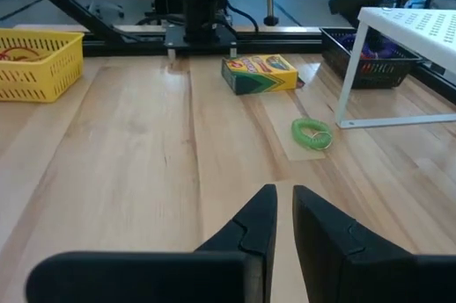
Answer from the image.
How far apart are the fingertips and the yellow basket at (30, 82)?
14 in
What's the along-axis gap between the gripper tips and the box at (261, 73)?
13 in
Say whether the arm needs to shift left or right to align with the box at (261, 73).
Left
